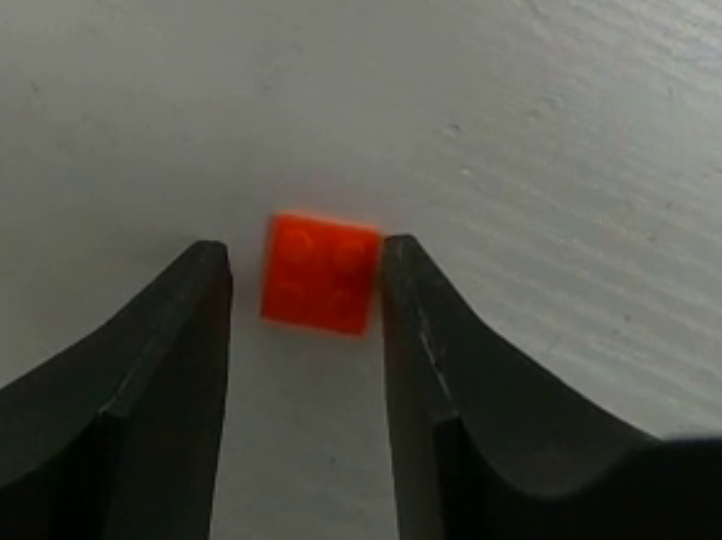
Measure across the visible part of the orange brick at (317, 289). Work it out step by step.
True size ≈ 1.7 cm
Opposite edges: (311, 328), (328, 220)
Size in pixels = sqrt((328 - 311)^2 + (328 - 220)^2) = 109 px
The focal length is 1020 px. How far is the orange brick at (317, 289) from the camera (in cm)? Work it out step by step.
Depth = focal length * true size / size in pixels = 1020 * 1.7 / 109 = 15.9 cm
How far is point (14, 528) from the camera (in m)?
0.054
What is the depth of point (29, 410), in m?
0.085
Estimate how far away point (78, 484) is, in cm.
6.8
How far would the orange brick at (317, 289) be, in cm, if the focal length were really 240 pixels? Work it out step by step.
Depth = focal length * true size / size in pixels = 240 * 1.7 / 109 = 3.7 cm
